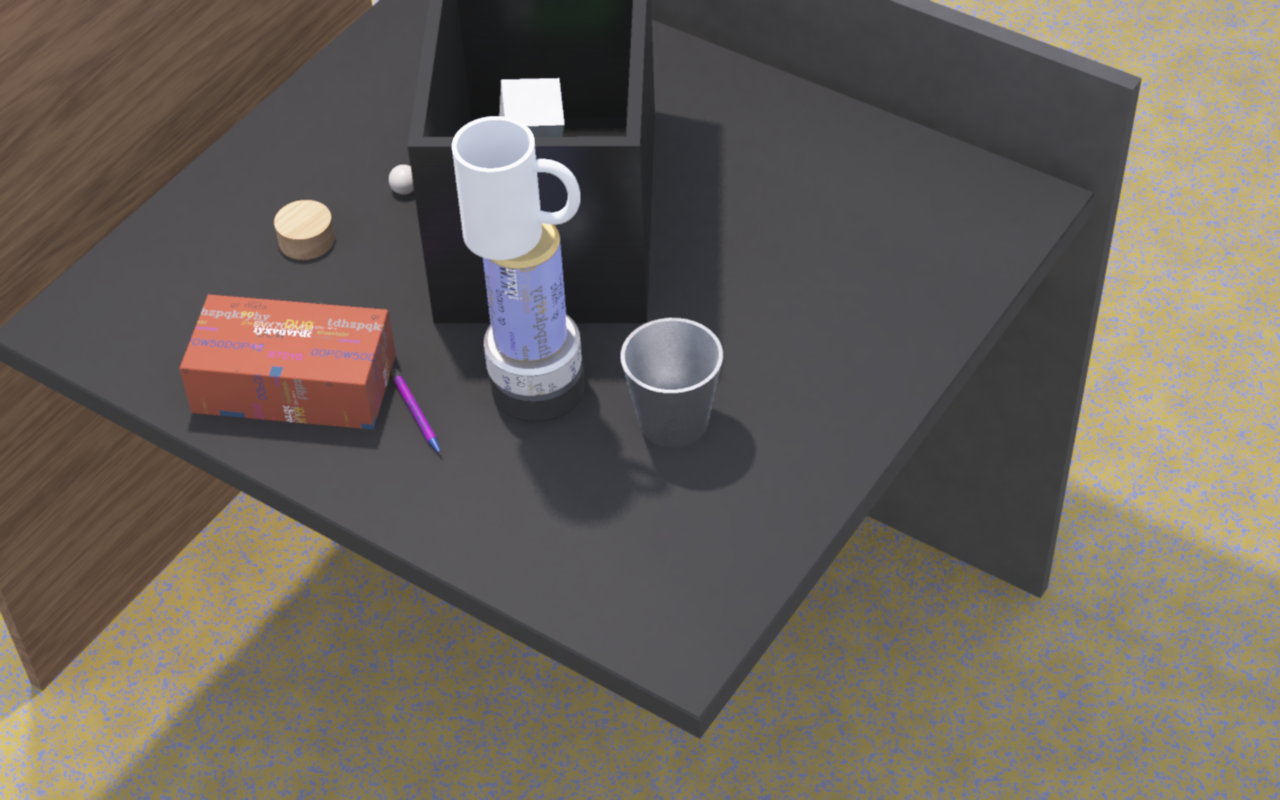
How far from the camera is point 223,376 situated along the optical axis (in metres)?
1.910

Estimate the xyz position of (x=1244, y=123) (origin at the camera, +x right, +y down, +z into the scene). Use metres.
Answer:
(0.895, -0.409, 3.198)

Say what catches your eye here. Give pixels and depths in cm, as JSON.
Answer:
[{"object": "cylinder", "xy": [304, 229], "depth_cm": 207.2}, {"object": "cup", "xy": [672, 367], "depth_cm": 192.7}]

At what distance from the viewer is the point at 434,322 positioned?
202.0cm

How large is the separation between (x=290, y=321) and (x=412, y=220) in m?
0.221

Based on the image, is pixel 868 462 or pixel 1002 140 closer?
pixel 868 462

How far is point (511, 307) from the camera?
1.837 m

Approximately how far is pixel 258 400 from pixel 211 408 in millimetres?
50

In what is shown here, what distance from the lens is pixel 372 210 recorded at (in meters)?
2.127

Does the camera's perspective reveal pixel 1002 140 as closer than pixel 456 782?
Yes

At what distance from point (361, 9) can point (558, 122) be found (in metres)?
0.664

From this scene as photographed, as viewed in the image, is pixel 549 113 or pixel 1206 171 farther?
pixel 1206 171

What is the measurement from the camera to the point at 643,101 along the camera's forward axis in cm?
192.3

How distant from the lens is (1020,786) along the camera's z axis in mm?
2460

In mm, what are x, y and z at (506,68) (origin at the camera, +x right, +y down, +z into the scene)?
(-133, -331, 2160)

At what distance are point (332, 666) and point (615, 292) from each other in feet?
2.697

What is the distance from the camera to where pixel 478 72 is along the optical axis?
2.165 m

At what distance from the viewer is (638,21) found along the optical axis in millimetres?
1961
